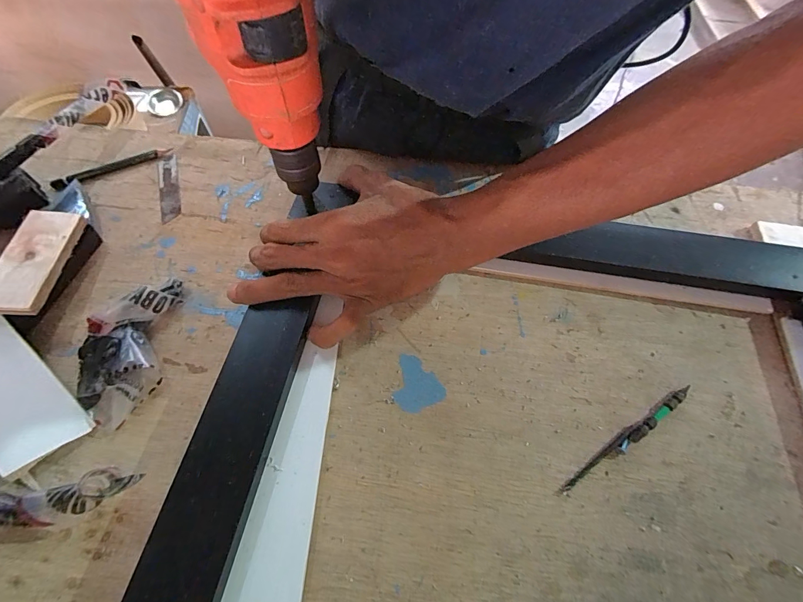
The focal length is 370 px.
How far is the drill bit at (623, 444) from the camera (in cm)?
24.7
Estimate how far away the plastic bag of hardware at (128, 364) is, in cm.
26.7
